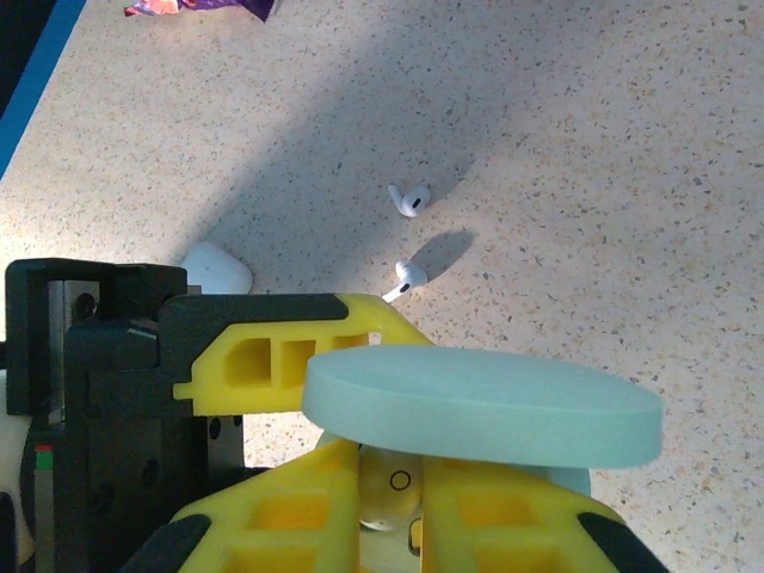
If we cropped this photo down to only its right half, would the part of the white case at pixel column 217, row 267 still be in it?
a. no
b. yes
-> a.
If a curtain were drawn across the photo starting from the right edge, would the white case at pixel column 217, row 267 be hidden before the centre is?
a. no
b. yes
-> a.
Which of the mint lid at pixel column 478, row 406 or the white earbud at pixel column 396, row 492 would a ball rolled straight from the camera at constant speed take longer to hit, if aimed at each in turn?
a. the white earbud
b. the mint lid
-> a.
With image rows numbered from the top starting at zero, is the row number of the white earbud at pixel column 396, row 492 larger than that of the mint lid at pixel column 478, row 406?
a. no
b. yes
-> b.
